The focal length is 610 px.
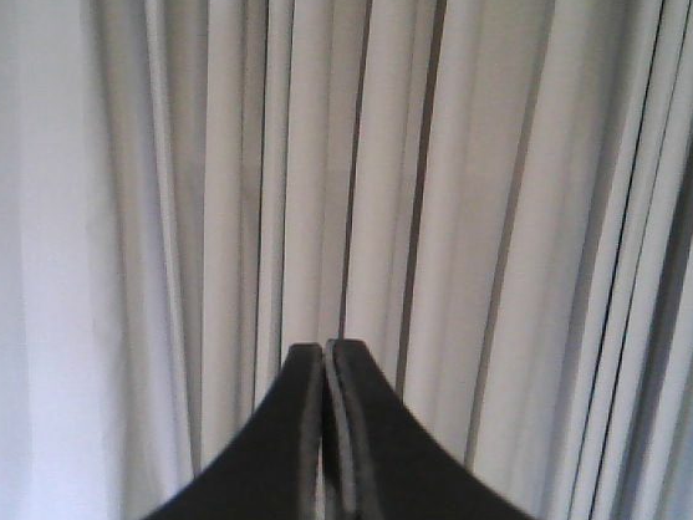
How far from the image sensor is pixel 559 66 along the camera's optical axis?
942 millimetres

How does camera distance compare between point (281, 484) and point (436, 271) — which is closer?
point (281, 484)

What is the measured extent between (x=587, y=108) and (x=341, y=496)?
102.0cm

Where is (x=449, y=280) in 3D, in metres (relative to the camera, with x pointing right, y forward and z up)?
(0.174, 1.049, -0.034)

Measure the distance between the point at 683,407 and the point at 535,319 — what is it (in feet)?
1.008

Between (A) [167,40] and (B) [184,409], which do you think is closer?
(A) [167,40]

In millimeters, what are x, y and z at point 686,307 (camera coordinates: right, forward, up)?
(557, 1045, -78)

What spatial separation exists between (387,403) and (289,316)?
957 mm

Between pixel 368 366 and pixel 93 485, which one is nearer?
pixel 368 366

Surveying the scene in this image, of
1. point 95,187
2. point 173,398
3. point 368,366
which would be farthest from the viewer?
point 173,398

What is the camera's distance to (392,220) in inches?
39.59

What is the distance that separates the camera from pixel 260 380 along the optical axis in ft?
3.599

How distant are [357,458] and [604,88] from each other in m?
1.049

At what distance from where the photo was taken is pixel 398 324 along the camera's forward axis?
1.108m

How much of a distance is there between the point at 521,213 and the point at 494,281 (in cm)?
14.1

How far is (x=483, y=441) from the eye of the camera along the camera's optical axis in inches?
44.29

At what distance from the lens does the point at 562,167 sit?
1000mm

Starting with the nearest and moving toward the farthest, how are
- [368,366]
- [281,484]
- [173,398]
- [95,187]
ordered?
[281,484] < [368,366] < [95,187] < [173,398]

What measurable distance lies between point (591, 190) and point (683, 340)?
28.8 centimetres

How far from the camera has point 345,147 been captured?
3.246 ft

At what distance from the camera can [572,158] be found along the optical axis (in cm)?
101.8

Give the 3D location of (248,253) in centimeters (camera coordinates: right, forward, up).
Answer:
(-17.0, 106.0, 1.2)

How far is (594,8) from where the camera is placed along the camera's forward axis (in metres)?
0.925
